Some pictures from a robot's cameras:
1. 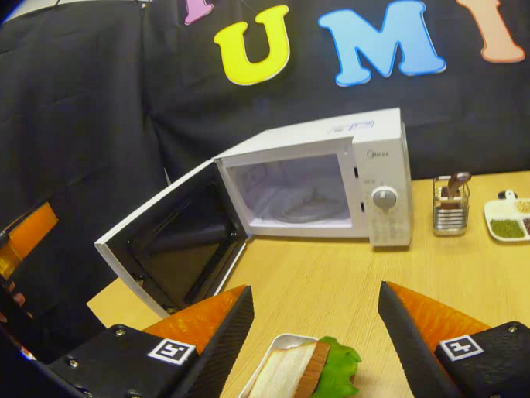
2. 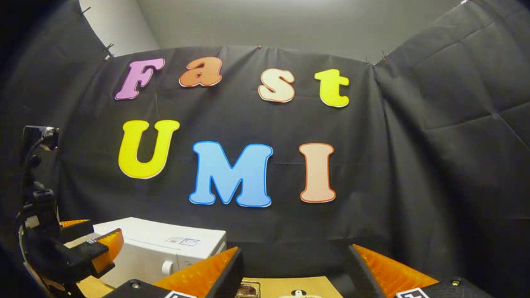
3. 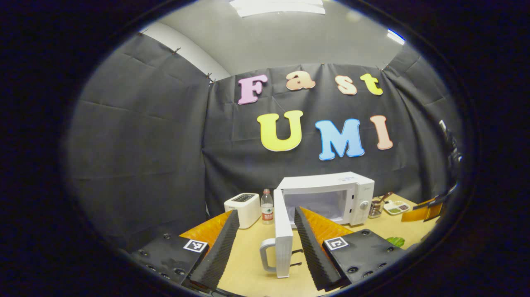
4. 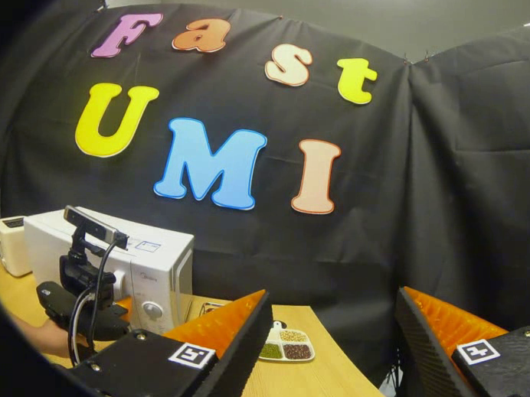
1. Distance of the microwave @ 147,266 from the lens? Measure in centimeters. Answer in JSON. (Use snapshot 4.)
{"answer_cm": 41.9}
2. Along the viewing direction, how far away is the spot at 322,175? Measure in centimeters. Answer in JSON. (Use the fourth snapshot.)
{"answer_cm": 86.9}
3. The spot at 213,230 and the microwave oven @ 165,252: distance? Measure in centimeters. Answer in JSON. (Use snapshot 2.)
{"answer_cm": 29.7}
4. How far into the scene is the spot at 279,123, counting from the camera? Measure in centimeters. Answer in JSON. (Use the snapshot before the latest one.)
{"answer_cm": 97.5}
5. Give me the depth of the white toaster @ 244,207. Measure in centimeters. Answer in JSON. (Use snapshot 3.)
{"answer_cm": 58.1}
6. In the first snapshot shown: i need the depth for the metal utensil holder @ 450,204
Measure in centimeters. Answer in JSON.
{"answer_cm": 41.1}
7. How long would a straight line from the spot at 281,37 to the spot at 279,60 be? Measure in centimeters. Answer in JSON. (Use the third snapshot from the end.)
{"answer_cm": 135.9}
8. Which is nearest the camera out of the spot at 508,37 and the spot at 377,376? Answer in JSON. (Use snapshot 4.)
{"answer": "spot at 508,37"}
